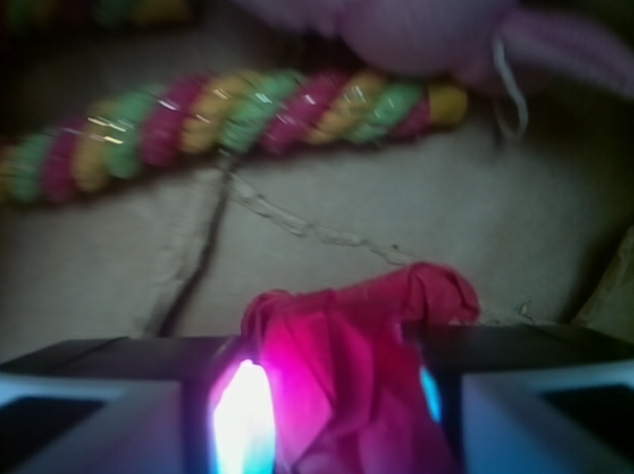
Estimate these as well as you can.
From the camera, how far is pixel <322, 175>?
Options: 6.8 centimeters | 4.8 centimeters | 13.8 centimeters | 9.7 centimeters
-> 9.7 centimeters
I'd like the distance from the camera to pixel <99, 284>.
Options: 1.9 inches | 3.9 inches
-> 3.9 inches
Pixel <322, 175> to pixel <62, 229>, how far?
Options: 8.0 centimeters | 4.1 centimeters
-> 8.0 centimeters
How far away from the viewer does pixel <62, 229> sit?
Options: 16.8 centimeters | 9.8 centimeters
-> 9.8 centimeters
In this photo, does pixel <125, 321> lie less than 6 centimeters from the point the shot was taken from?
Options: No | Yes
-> No
